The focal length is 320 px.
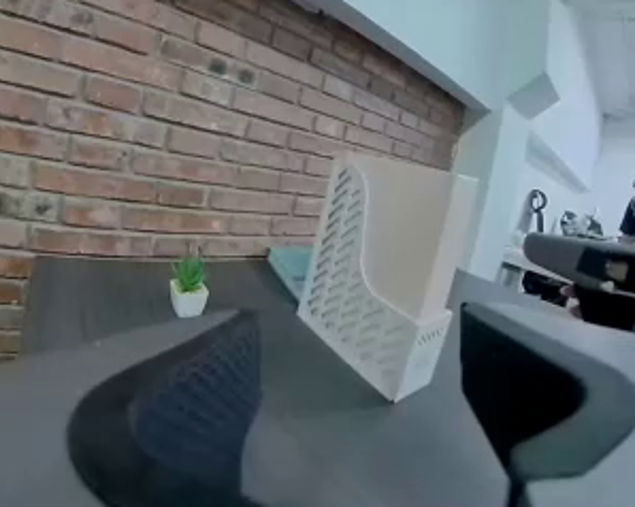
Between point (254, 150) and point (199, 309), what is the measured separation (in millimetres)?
395

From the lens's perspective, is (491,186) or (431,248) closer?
(431,248)

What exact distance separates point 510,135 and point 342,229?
1190 mm

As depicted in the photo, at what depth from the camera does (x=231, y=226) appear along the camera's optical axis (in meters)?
0.790

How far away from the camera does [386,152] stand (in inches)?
40.81

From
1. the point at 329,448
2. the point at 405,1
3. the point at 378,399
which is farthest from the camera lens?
the point at 405,1

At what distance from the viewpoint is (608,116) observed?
124.16 inches

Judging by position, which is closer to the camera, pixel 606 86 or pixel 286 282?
pixel 286 282

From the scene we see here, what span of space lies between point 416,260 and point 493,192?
1.121m

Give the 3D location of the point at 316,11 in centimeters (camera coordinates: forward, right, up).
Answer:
(67.2, -2.1, 61.4)

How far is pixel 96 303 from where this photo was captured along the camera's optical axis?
1.627ft

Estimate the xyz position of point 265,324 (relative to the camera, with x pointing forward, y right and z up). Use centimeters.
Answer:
(58.7, -9.1, -12.6)

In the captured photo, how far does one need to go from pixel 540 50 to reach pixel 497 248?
3.242ft

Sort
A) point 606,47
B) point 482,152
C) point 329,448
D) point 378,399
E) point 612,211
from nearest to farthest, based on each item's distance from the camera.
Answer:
point 329,448 → point 378,399 → point 482,152 → point 606,47 → point 612,211

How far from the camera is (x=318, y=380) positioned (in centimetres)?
47.6

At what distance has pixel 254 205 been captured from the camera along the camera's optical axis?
80.5cm

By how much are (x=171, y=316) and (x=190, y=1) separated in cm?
60.1

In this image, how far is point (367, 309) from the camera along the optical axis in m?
0.491

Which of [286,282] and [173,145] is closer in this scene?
[173,145]

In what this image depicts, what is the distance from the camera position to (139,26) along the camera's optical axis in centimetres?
48.2

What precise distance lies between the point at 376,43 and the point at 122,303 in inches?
34.51

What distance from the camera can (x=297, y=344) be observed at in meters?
0.553

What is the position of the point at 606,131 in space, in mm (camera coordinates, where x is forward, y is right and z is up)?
(3229, 4093, 1474)
